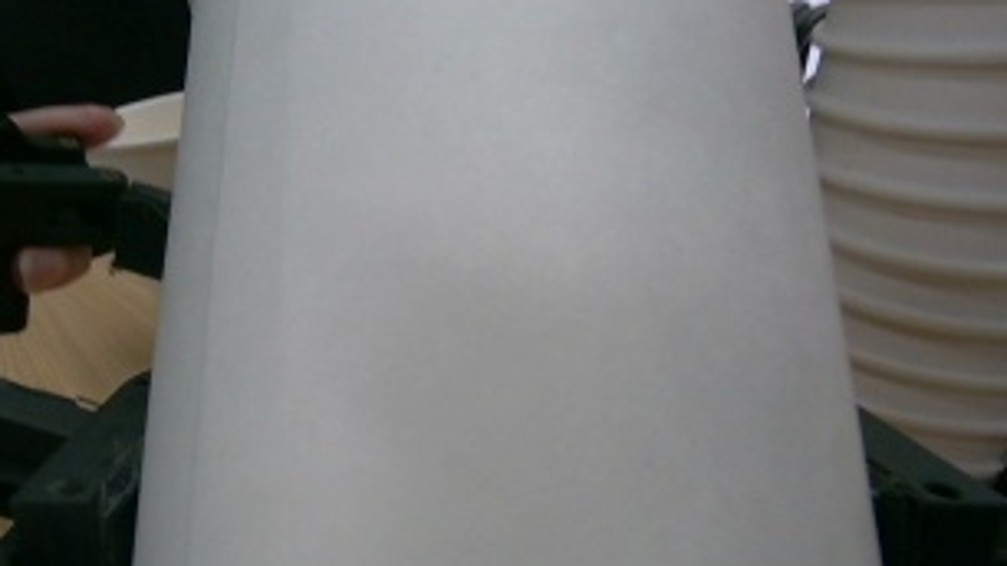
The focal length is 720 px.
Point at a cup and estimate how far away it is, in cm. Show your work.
Position in the image: (969, 235)
Opposite edges: (953, 274), (965, 206)
Span in pixels = sqrt((965 - 953)**2 + (274 - 206)**2) = 69 px
Physical span ~ 1.5 cm
Distance = focal length * physical span / span in pixels = 720 * 1.5 / 69 = 15.7 cm
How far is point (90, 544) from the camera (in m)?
0.06
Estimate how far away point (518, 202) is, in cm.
6.0
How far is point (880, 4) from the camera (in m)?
0.15
